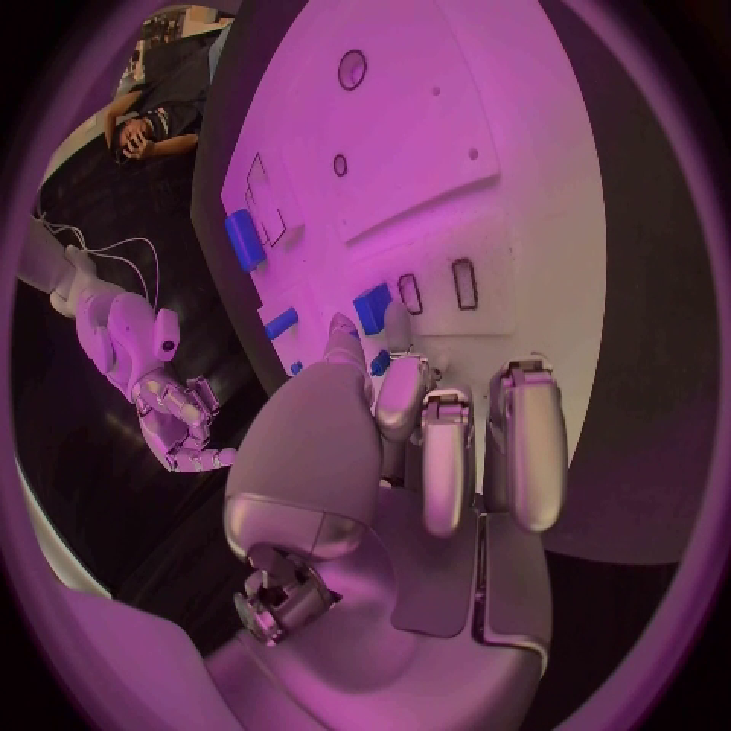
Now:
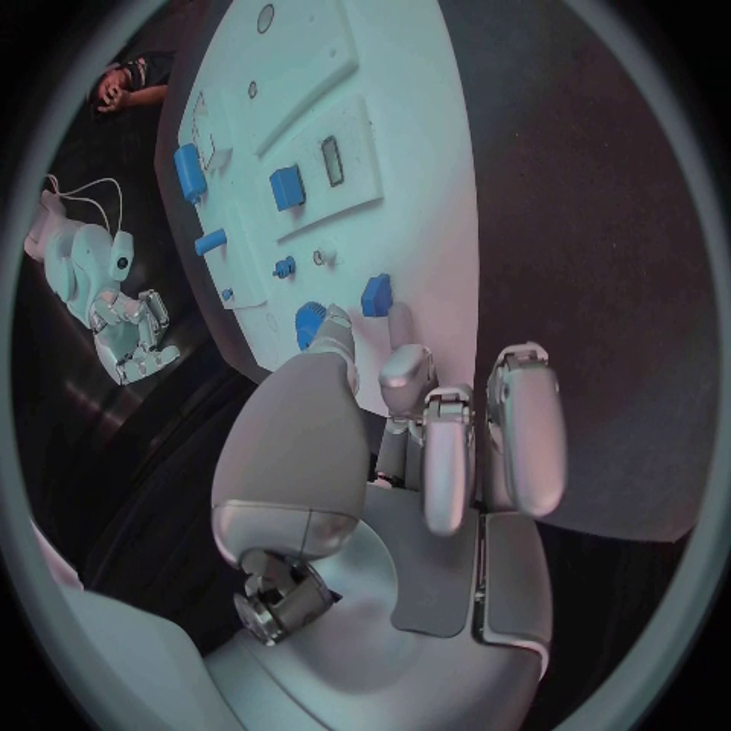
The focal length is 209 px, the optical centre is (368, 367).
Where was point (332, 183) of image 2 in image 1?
[461, 305]
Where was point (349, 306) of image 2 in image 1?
hidden
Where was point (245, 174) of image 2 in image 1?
[326, 257]
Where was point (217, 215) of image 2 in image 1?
[282, 290]
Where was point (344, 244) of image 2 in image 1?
[460, 360]
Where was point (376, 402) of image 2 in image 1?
hidden
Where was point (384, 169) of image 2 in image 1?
[518, 302]
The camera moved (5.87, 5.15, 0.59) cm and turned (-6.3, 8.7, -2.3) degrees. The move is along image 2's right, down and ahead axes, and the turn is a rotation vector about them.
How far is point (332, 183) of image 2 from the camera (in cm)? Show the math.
Match in image 1: (461, 305)
Lens distortion: too large to triangulate
Estimated depth ≈ 10.7 cm
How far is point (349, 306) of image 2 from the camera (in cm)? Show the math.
Match in image 1: hidden, so can't triangulate
Estimated depth ≈ 16.2 cm
